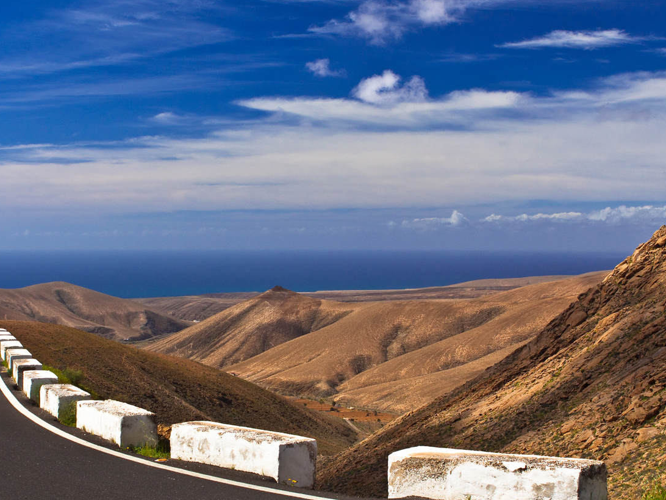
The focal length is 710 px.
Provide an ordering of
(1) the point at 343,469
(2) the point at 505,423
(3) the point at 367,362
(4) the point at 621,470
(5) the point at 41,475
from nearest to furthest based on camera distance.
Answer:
(5) the point at 41,475 → (4) the point at 621,470 → (2) the point at 505,423 → (1) the point at 343,469 → (3) the point at 367,362

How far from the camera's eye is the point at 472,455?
684cm

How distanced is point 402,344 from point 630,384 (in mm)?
59568

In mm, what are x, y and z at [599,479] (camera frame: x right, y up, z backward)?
(2396, -2072, -6482)

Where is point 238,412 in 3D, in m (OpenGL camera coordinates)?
(-4.32, -7.40, -32.04)

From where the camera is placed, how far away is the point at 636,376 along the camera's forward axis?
44.1 feet

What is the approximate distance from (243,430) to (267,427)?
79.7 feet

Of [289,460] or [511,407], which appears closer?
[289,460]

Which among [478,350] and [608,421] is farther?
[478,350]

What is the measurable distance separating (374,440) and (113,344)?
57.2ft

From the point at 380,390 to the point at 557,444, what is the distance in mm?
39022

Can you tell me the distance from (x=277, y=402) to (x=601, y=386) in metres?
25.3

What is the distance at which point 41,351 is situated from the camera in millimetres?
26565

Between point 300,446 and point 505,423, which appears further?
point 505,423

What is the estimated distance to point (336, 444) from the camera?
3395cm

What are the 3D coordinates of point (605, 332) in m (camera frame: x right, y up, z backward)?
(6.21, -1.89, -16.52)

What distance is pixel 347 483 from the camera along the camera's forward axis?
16058mm

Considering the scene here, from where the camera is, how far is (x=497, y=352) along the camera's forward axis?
52.9 m

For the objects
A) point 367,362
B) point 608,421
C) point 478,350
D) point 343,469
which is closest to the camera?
point 608,421

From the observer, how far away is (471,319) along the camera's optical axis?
72.4 m

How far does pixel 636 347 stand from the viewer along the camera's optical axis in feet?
48.8

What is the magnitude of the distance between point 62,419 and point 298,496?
5.42 meters

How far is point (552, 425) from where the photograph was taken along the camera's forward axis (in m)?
13.7
